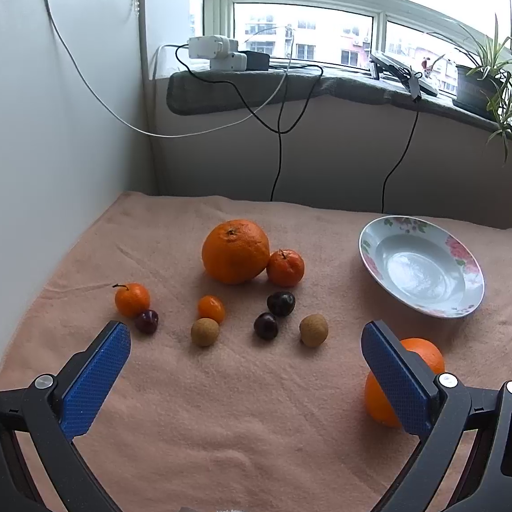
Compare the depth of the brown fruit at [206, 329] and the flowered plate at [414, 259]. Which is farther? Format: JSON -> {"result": "flowered plate"}
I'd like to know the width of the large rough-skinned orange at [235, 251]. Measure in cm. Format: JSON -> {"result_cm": 7.1}
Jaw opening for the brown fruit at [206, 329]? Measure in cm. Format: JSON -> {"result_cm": 2.5}
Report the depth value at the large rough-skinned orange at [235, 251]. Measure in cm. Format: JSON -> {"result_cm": 26.9}
